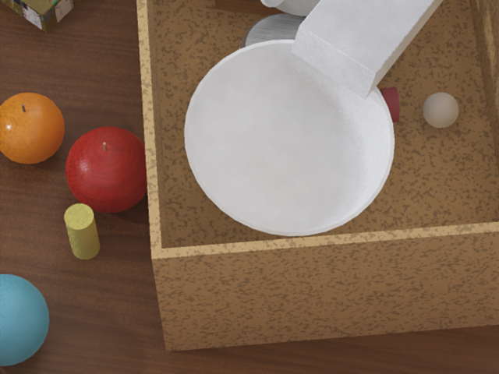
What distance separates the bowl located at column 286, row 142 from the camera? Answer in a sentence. Looking through the camera, the bowl located at column 286, row 142 is about 1.40 metres away.
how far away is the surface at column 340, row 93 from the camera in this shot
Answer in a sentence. The picture puts the surface at column 340, row 93 at a depth of 1.41 metres.
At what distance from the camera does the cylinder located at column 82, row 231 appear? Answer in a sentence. The camera is separated from the cylinder located at column 82, row 231 by 1.42 metres.
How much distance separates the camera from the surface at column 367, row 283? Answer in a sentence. The surface at column 367, row 283 lies at roughly 1.34 metres from the camera.
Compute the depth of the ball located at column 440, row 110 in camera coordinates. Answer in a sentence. The camera's distance to the ball located at column 440, row 110 comes out to 1.49 metres.
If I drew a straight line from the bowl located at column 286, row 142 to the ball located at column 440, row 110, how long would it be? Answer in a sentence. The vector from the bowl located at column 286, row 142 to the ball located at column 440, row 110 has a length of 0.17 metres.
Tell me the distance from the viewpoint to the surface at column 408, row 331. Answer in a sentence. From where the picture was taken, the surface at column 408, row 331 is about 1.43 metres away.
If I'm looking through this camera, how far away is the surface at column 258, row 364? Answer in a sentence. The estimated depth of the surface at column 258, row 364 from the camera is 1.42 metres.
